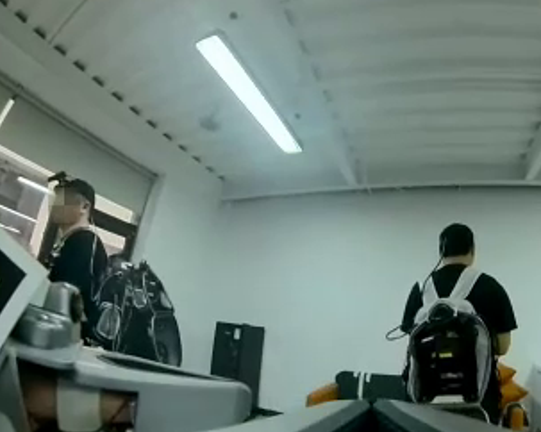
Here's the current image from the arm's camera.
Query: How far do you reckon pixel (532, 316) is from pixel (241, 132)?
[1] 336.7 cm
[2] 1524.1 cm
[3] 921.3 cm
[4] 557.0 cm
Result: [1]
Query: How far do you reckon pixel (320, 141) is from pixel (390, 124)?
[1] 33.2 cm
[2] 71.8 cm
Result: [2]
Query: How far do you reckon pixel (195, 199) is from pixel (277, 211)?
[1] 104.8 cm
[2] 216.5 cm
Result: [1]
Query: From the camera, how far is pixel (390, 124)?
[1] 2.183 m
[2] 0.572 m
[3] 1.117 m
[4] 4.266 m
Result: [1]
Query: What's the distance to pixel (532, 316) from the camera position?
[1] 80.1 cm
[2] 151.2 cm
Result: [2]
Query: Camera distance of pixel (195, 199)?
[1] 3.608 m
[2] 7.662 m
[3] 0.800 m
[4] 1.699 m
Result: [1]
